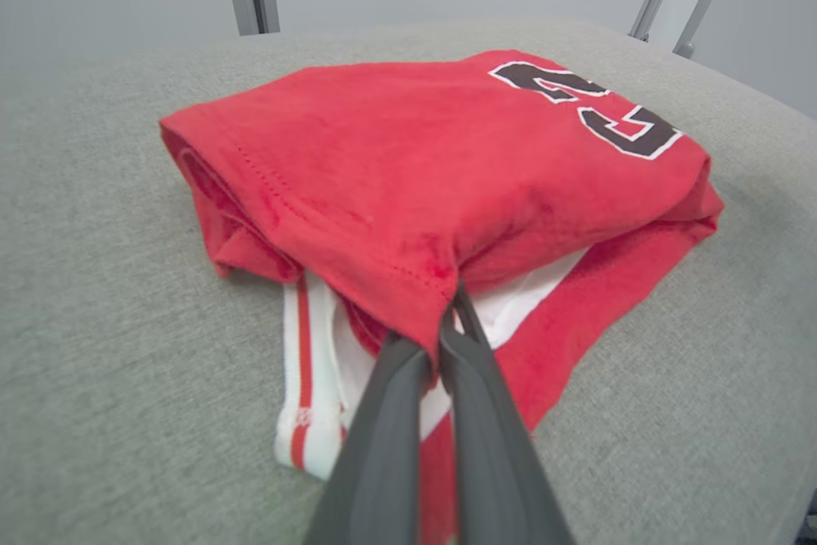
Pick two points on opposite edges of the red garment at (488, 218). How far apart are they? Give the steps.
Real span: about 19.0 cm
Opposite edges: (237, 94), (644, 296)
Apparent span = sqrt((644 - 237)^2 + (296 - 94)^2) = 454 px
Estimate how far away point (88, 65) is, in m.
0.221
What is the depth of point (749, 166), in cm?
26.5
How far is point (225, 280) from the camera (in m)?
0.132
